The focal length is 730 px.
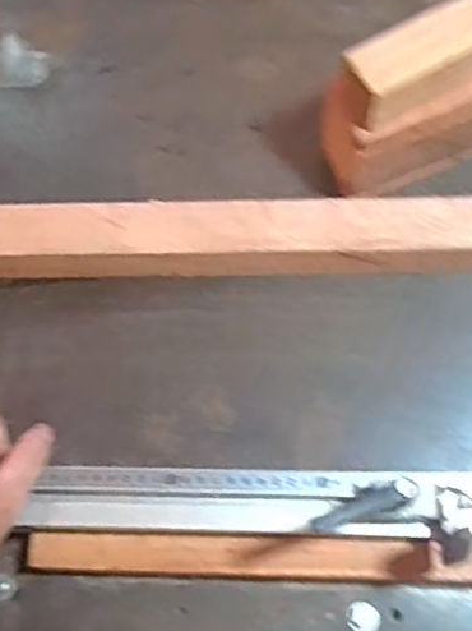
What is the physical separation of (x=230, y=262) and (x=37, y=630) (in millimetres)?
297

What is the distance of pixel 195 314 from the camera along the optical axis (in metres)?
0.57

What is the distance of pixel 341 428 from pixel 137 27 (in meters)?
0.42

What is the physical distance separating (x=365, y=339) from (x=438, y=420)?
8.0cm

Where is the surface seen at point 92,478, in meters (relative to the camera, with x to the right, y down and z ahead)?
(-0.098, 0.110, 0.487)

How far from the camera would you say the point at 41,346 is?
1.860 feet

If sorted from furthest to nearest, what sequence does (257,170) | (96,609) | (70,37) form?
(70,37), (257,170), (96,609)

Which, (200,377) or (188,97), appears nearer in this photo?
(200,377)

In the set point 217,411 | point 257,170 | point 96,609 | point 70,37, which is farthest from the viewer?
point 70,37

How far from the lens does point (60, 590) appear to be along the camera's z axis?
0.49m

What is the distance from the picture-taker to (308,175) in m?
0.63

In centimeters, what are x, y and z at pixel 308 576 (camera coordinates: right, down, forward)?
(4.8, 17.2, 46.8)

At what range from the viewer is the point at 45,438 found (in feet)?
1.60

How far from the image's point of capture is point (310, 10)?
2.254 ft

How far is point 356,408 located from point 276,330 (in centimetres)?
8.5

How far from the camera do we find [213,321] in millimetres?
567

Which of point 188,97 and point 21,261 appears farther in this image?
point 188,97

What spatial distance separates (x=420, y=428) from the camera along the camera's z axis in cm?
52.8

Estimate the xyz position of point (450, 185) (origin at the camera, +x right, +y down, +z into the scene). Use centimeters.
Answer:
(17.6, -10.5, 60.5)

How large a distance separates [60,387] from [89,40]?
340 millimetres

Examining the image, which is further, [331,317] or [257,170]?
[257,170]

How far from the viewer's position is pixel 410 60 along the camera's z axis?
20.17 inches

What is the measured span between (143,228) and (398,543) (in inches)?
11.71
